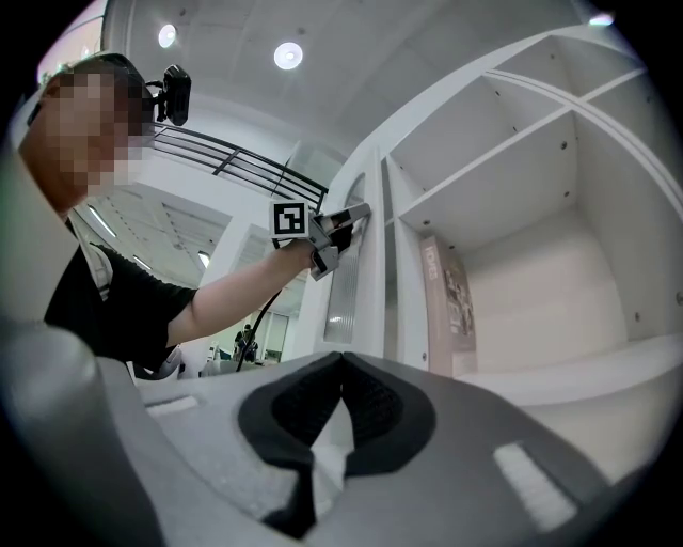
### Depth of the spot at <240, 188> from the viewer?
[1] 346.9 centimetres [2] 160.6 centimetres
2

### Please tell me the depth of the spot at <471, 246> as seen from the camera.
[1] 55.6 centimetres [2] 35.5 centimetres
2

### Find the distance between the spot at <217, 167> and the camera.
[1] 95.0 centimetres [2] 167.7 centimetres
2

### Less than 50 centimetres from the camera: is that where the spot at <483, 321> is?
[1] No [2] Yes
2

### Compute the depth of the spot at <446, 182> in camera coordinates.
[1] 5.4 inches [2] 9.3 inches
2

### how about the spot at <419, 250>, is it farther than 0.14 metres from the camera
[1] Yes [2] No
1

